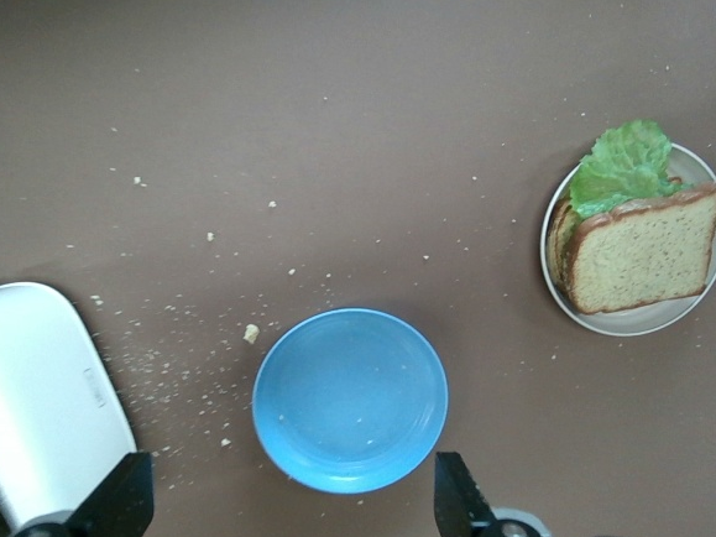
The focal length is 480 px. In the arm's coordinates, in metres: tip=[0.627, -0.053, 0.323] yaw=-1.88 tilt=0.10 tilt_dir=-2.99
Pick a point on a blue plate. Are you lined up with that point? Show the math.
Blue plate: at (350, 396)
Going straight down, the gripper lands at: (300, 285)
Gap right in the image ~ 0.049 m
Gap up in the image ~ -0.118 m
Image right, in the arm's axes = (cos(yaw), sin(yaw)) = (cos(-1.88), sin(-1.88)) = (-0.304, -0.953)
Image up, in the arm's axes = (-sin(yaw), cos(yaw)) = (0.953, -0.304)
Move = gap right * image right + gap up * image up = 0.049 * (-0.304, -0.953) + (-0.118) * (0.953, -0.304) = (-0.127, -0.011) m
Target = tip + move = (0.627, -0.053) + (-0.127, -0.011) = (0.500, -0.064) m
Distance to move = sqrt((-0.127)**2 + (-0.011)**2) = 0.127 m
Lined up (within 0.02 m)? 0.127 >= 0.02, so no
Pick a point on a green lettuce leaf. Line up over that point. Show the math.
Green lettuce leaf: at (625, 167)
Going straight down, the gripper lands at: (300, 285)
Gap right in the image ~ 0.311 m
Gap up in the image ~ 0.111 m
Image right, in the arm's axes = (cos(yaw), sin(yaw)) = (cos(-1.88), sin(-1.88)) = (-0.304, -0.953)
Image up, in the arm's axes = (-sin(yaw), cos(yaw)) = (0.953, -0.304)
Move = gap right * image right + gap up * image up = 0.311 * (-0.304, -0.953) + 0.111 * (0.953, -0.304) = (0.011, -0.330) m
Target = tip + move = (0.627, -0.053) + (0.011, -0.330) = (0.638, -0.383) m
Distance to move = sqrt(0.011**2 + (-0.330)**2) = 0.330 m
Lined up before moving (within 0.02 m)? 0.330 >= 0.02, so no
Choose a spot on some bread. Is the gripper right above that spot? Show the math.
Bread: at (638, 254)
Going straight down, the gripper lands at: (300, 285)
Gap right in the image ~ 0.327 m
Gap up in the image ~ 0.029 m
Image right, in the arm's axes = (cos(yaw), sin(yaw)) = (cos(-1.88), sin(-1.88)) = (-0.304, -0.953)
Image up, in the arm's axes = (-sin(yaw), cos(yaw)) = (0.953, -0.304)
Move = gap right * image right + gap up * image up = 0.327 * (-0.304, -0.953) + 0.029 * (0.953, -0.304) = (-0.072, -0.320) m
Target = tip + move = (0.627, -0.053) + (-0.072, -0.320) = (0.555, -0.373) m
Distance to move = sqrt((-0.072)**2 + (-0.320)**2) = 0.328 m
Lined up (within 0.02 m)? 0.328 >= 0.02, so no
